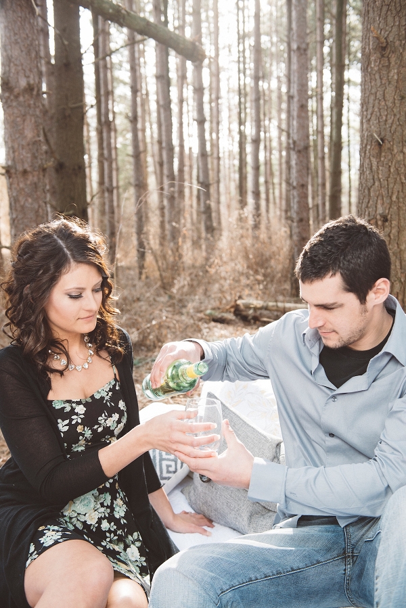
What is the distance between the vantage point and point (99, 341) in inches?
98.3

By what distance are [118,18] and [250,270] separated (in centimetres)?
477

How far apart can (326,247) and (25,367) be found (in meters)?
1.38

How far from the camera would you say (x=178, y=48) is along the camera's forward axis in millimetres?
5094

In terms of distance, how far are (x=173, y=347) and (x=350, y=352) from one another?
2.70 ft

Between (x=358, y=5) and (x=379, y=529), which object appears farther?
(x=358, y=5)

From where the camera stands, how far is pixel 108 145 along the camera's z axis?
10945 millimetres

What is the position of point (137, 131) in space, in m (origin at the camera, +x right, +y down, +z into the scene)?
(-1.32, -3.49, 10.26)

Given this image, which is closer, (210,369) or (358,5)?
(210,369)

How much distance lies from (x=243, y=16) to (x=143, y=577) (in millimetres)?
17546

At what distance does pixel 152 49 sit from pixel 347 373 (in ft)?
54.5

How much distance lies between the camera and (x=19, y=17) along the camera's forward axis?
382cm

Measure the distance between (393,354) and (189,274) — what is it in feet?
21.7

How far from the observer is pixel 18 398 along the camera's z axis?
2111 mm

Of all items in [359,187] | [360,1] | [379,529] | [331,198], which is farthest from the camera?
[360,1]

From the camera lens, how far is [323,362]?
2270mm

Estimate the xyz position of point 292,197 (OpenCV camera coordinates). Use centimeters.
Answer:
(143, -170, 812)

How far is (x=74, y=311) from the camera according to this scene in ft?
7.52

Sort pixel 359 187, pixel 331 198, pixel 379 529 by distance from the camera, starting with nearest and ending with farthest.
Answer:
1. pixel 379 529
2. pixel 359 187
3. pixel 331 198

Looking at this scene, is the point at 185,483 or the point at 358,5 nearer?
the point at 185,483

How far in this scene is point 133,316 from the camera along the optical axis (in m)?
6.29

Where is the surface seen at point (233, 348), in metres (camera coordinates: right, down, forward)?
(0.16, 0.24, 2.68)

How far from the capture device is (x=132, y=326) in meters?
6.23
